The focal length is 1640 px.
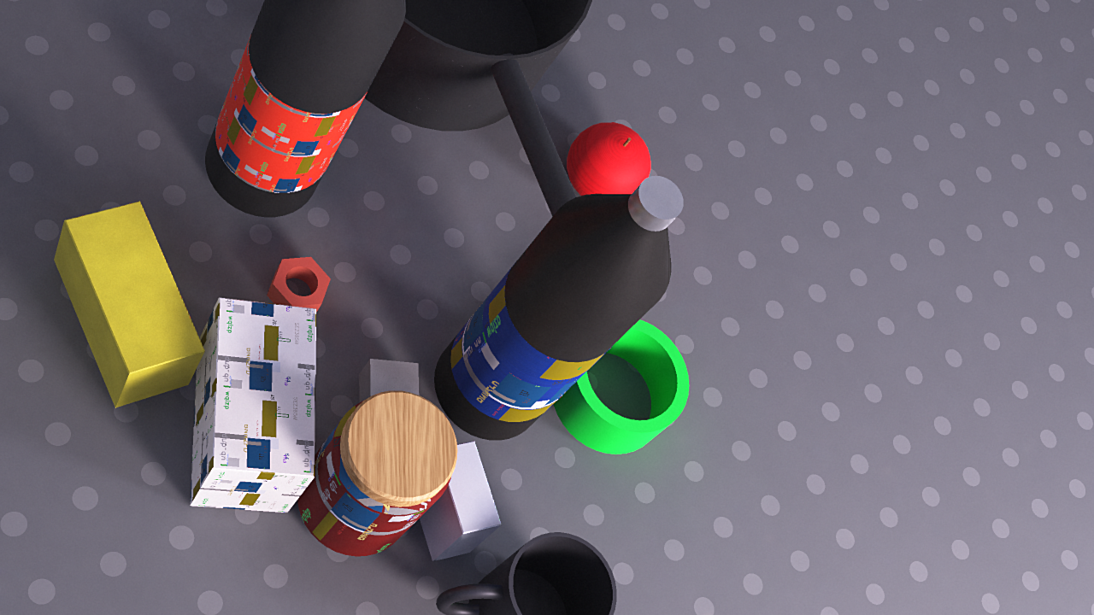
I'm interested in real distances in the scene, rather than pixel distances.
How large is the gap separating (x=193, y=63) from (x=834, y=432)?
1.958ft

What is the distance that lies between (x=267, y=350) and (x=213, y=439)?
0.075 m

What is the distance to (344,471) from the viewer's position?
3.502 ft

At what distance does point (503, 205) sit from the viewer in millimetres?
1329

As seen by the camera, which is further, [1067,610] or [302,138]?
[1067,610]

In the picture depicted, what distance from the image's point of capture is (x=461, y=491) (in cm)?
113.3

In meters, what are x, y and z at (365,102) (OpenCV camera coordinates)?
(-0.146, -0.166, 1.321)

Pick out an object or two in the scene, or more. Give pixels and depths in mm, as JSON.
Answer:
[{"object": "bottle", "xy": [559, 309], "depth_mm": 1054}]

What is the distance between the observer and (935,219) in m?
1.499

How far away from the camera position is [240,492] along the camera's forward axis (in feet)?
3.635

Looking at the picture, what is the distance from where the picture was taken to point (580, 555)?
1146mm

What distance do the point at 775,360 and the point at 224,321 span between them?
484 millimetres

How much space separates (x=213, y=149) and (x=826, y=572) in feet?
1.894

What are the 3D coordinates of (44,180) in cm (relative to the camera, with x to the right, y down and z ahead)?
(-36.5, -9.2, 118.9)

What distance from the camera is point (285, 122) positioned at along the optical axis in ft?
3.693

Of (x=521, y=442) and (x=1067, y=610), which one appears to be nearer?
(x=521, y=442)

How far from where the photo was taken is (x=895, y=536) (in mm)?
1336
